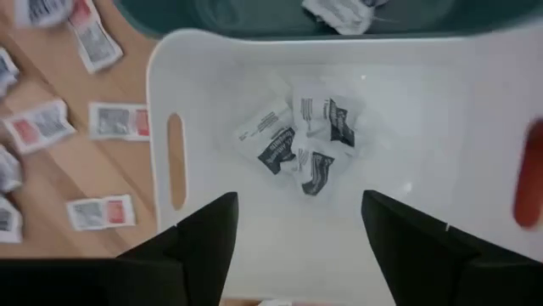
From the gripper's fingertips, which is farther away: the teal bin near (253,19) or the small white packet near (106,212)? small white packet
What horizontal direction in the frame should the white bin near (450,90) be shifted so that it lines up with the gripper? left
